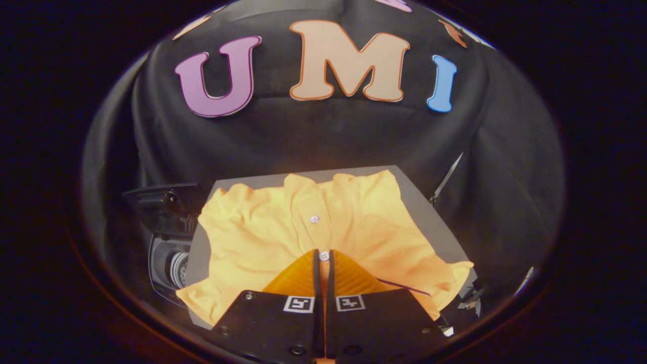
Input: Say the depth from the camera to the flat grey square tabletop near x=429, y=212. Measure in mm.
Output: 222mm.
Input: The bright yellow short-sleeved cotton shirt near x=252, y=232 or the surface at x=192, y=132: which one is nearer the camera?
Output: The bright yellow short-sleeved cotton shirt near x=252, y=232.
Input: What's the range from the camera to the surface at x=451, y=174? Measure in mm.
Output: 798mm.
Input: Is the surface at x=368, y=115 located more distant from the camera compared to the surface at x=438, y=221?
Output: Yep.
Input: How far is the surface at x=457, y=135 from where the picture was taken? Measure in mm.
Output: 525mm.
